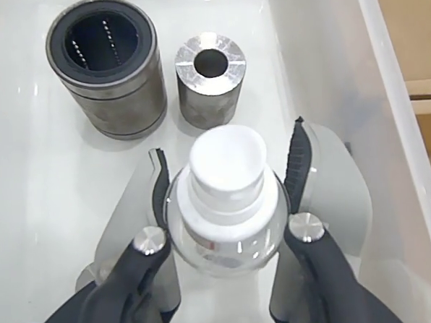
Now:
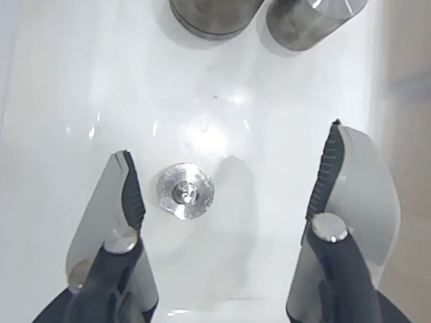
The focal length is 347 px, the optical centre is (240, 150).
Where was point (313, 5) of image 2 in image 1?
[193, 88]
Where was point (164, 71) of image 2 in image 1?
[93, 180]
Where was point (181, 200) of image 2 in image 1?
hidden
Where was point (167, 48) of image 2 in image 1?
[93, 158]
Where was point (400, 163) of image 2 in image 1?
hidden
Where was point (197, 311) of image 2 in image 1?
out of view
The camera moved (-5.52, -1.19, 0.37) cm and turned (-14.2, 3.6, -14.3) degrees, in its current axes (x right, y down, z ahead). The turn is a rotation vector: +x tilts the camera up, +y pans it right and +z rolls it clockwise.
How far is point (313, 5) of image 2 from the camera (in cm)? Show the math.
Same point in image 1: (193, 88)
Lens distortion: small
With the camera's turn undone = (193, 88) rotated by (14.2, -3.6, 14.3) degrees = (196, -21)
Parallax in x = 196 - 313 = -117 px
Pixels from centre = 196 - 240 = -44 px
Depth = (focal length * move right - pixels from centre * move ahead) / parallax = (347 * (-5.52) - (-44) * 0.37) / (-117) = (-1915.44 - (-16.28)) / (-117) = -1899.16 / (-117) = 16.2 cm
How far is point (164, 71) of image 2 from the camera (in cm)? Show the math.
Same point in image 1: (93, 180)
Lens distortion: small
With the camera's turn undone = (93, 180) rotated by (14.2, -3.6, 14.3) degrees = (71, 51)
Parallax in x = 71 - 164 = -93 px
Pixels from centre = 71 - 240 = -169 px
Depth = (focal length * move right - pixels from centre * move ahead) / parallax = (347 * (-5.52) - (-169) * 0.37) / (-93) = (-1915.44 - (-62.53)) / (-93) = -1852.91 / (-93) = 19.9 cm
